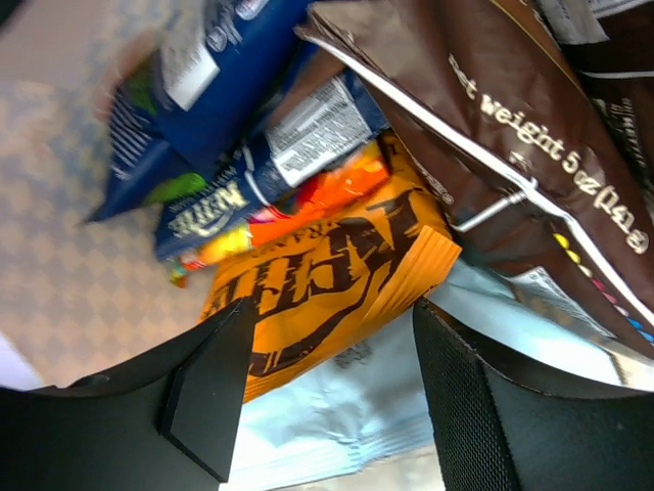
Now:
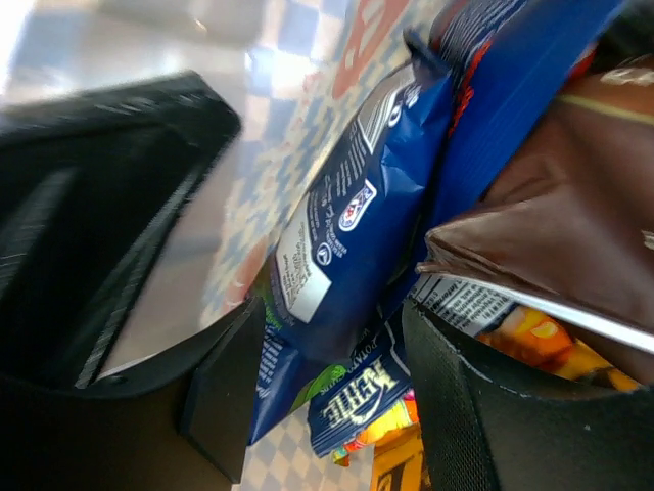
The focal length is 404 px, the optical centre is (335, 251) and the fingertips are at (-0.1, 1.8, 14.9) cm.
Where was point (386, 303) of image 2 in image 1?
[250, 130]
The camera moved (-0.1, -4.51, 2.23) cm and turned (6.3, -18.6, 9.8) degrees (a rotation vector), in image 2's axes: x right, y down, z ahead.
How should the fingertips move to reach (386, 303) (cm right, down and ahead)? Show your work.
Match in image 1: (250, 130)
Lens distortion: small
With the camera's turn undone = (250, 130) rotated by (-6.3, 18.6, -9.8) degrees = (368, 184)
Disparity in y = 184 − 303 = -119 px
Pixels from centre = 184 − 251 = -67 px
Depth = (focal length × move down − pixels from centre × move ahead) / disparity = (404 × (-4.51) − (-67) × 2.23) / (-119) = (-1822.04 − (-149.41)) / (-119) = -1672.63 / (-119) = 14.1 cm
Right of the camera = (x − centre x) × depth / focal length = (386 − 335) × 14.1 / 404 = 1.8 cm
Down from the camera = (y − centre y) × depth / focal length = (303 − 251) × 14.1 / 404 = 1.8 cm
Offset = (right, down, depth) − fingertips = (1.8, 1.8, 14.1) − (-0.1, 1.8, 14.9) = (1.9, 0.0, -0.8) cm
Between the fingers? yes
